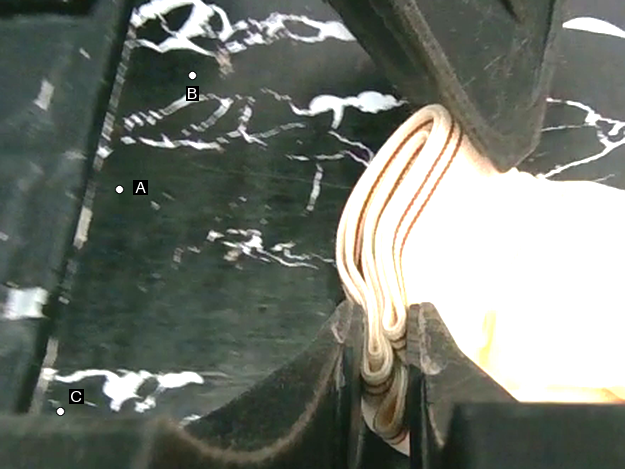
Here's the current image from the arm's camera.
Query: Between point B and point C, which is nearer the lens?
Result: point C
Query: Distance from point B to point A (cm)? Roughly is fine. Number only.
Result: 5
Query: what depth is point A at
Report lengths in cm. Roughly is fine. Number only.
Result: 21
